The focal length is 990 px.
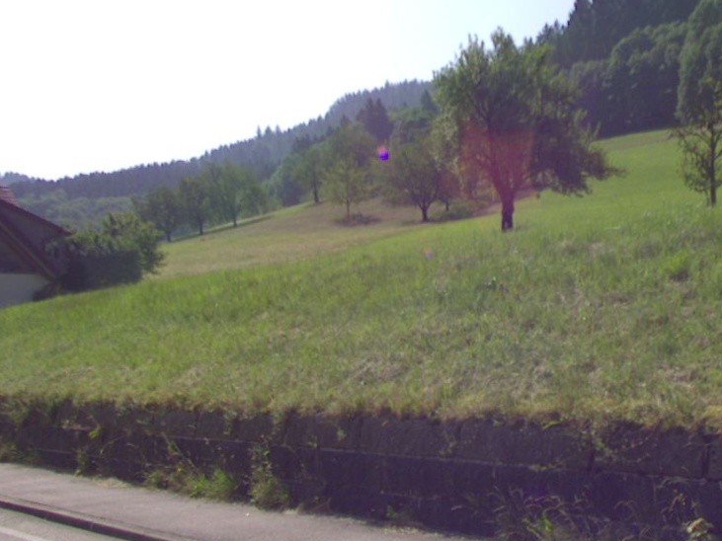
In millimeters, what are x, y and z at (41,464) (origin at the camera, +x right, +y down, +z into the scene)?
(-4296, 2582, 13774)

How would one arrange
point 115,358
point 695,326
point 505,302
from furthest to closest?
point 115,358, point 505,302, point 695,326

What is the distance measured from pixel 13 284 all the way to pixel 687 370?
54.7 metres

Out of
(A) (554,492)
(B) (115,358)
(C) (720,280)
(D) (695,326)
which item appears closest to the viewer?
(A) (554,492)

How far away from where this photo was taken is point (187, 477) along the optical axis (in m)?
10.5

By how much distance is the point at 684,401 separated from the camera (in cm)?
646

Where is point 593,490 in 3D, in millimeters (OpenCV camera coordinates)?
(1635, 1498, 6719)

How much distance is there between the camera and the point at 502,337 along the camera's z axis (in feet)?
28.8

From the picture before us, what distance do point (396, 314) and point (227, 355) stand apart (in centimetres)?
231

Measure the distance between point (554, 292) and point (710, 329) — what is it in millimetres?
2158

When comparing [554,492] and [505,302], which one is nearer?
[554,492]

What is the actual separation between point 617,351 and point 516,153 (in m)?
42.9

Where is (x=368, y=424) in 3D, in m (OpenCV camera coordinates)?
(0.08, 1.31, 8.65)

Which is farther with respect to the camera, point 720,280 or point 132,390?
point 132,390

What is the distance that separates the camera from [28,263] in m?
57.9

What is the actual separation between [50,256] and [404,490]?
5428 centimetres

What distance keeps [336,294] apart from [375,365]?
326 cm

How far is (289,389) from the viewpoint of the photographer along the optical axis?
9.86 metres

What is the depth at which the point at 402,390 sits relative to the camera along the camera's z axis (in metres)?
8.62

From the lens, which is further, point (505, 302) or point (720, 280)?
point (505, 302)

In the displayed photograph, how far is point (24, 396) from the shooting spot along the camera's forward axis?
47.7 ft

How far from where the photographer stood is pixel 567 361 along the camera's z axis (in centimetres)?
775

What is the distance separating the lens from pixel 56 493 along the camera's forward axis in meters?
11.1
